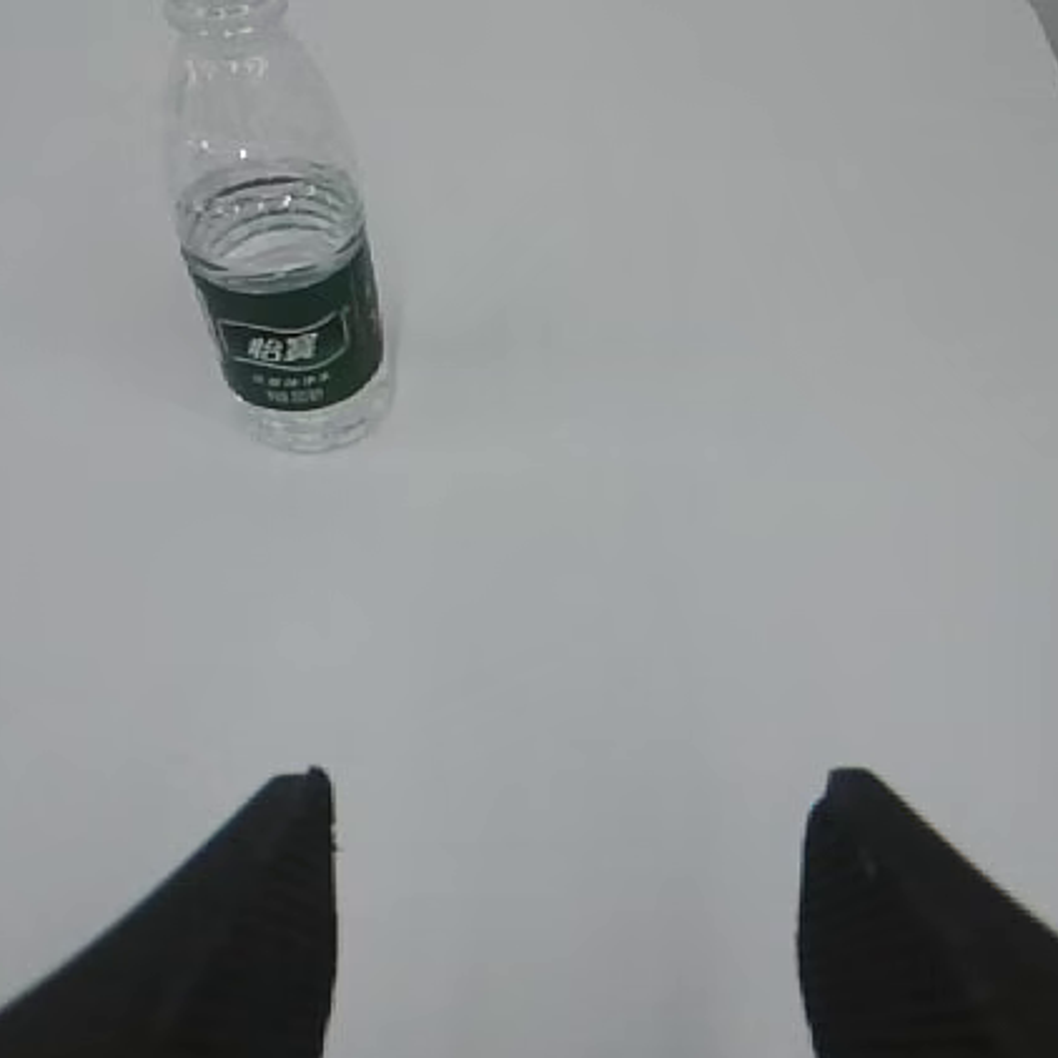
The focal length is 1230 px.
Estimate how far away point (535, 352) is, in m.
0.486
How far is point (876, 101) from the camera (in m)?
0.598
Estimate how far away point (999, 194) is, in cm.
55.6
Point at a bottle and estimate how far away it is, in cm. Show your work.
Position in the image: (259, 151)
Endpoints: (178, 237), (363, 205)
Apparent span = √((363 - 178)² + (237 - 205)²) = 188 px
True span ≈ 5.7 cm
Depth = focal length · true span / apparent span = 1230 · 5.7 / 188 = 37.3 cm
